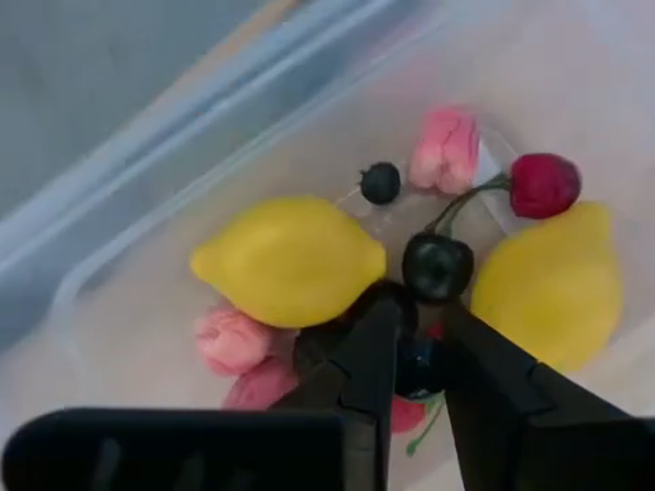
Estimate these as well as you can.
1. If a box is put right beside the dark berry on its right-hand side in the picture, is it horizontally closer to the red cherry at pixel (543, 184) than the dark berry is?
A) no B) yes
B) yes
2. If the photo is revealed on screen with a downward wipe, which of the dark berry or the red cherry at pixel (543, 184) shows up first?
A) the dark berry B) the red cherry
B) the red cherry
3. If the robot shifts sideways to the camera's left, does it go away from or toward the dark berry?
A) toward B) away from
B) away from
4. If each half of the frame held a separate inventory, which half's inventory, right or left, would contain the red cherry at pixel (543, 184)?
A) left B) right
B) right
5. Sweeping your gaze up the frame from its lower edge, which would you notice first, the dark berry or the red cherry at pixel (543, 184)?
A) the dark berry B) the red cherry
A) the dark berry
